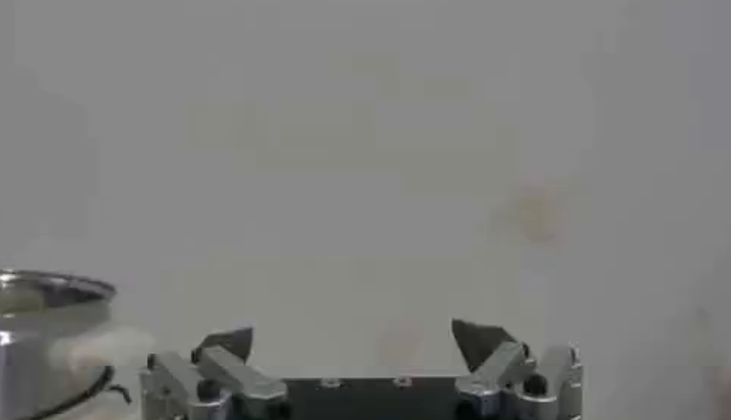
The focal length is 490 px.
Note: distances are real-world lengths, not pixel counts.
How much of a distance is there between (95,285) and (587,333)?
0.55 meters

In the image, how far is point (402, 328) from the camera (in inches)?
24.19

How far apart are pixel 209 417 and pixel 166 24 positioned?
0.65 meters

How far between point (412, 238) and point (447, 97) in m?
0.18

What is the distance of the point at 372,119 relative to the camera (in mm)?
622

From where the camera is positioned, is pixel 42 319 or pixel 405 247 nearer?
pixel 42 319

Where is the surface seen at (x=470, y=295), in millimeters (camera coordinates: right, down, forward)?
(126, 105, 609)

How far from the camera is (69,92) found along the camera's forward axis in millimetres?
657

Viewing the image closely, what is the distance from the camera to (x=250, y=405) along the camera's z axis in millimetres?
121

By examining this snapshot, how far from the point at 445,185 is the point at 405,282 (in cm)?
12.9

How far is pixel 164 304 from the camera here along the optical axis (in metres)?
0.64

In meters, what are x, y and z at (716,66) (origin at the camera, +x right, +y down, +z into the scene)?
(0.405, -0.165, 0.593)

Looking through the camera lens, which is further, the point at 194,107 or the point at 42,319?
the point at 194,107

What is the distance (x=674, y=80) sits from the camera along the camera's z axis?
596 millimetres

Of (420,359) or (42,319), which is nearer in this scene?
(42,319)

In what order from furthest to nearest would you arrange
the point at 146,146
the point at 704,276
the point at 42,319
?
the point at 146,146 → the point at 704,276 → the point at 42,319

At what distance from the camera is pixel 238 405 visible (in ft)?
0.41

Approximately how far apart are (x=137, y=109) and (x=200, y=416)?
62.4 centimetres

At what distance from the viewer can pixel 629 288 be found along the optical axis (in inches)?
23.35

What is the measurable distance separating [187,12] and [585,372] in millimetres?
682

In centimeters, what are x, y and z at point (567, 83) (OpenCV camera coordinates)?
(24.1, -15.1, 60.5)

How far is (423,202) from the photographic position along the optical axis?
615mm

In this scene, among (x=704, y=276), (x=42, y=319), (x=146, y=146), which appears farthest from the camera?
(x=146, y=146)
